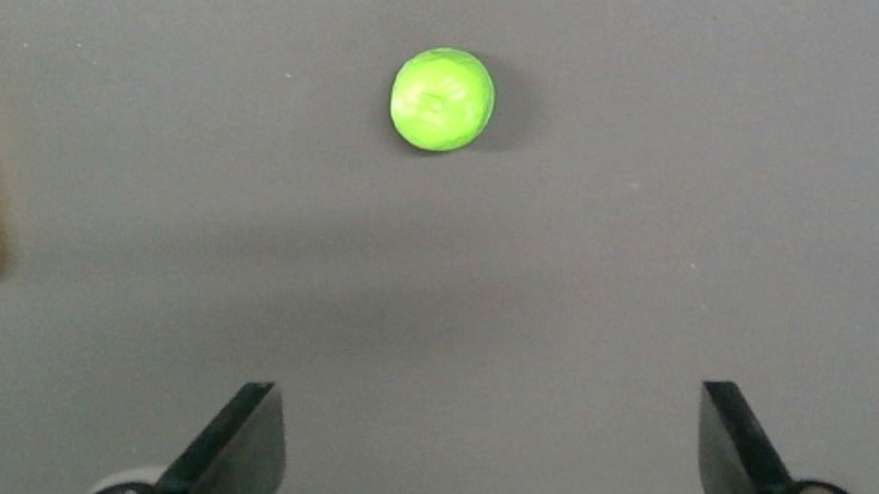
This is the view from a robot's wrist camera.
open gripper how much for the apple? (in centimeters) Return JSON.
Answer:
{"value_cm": 7}
